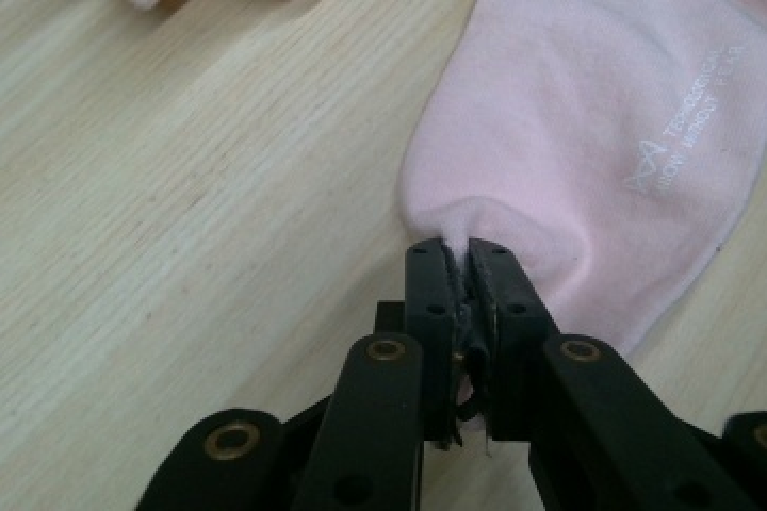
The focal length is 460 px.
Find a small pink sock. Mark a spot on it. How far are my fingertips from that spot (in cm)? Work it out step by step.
Where the fingertips would meet: at (455, 286), depth ~ 11.4 cm
Small pink sock: at (586, 154), depth ~ 12.1 cm
Forward = object depth - fingertip depth = 12.1 - 11.4 = 0.7 cm
Right of the fingertips ~ 3.5 cm
Down from the fingertips ~ -3.4 cm
Straight-line distance = sqrt(forward**2 + right**2 + down**2) = sqrt(0.7**2 + 3.5**2 + (-3.4)**2) = 4.9 cm
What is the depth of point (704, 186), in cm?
12.2
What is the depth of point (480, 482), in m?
0.106
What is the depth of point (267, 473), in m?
0.051
